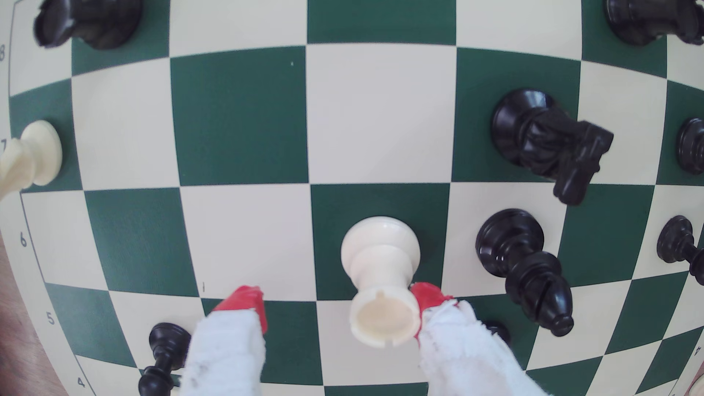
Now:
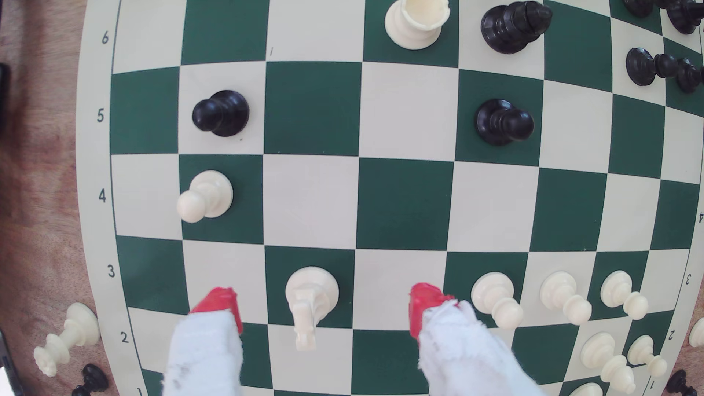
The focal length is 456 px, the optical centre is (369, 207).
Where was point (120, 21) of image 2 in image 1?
[28, 227]
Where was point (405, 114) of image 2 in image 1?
[372, 351]
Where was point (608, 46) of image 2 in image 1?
[641, 229]
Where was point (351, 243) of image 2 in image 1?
out of view
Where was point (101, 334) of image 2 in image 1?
out of view
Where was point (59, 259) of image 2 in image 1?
out of view
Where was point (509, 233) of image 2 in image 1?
out of view
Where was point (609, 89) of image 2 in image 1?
[629, 279]
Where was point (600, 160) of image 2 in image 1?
[598, 349]
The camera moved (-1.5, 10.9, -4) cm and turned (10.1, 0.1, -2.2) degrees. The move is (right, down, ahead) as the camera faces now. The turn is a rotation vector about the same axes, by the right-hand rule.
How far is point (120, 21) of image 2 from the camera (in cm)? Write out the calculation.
Same point in image 1: (28, 227)
Lens distortion: too large to triangulate
Estimated depth ≈ 15.8 cm
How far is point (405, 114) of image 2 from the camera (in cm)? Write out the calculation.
Same point in image 1: (372, 351)
Lens distortion: too large to triangulate
Estimated depth ≈ 17.4 cm
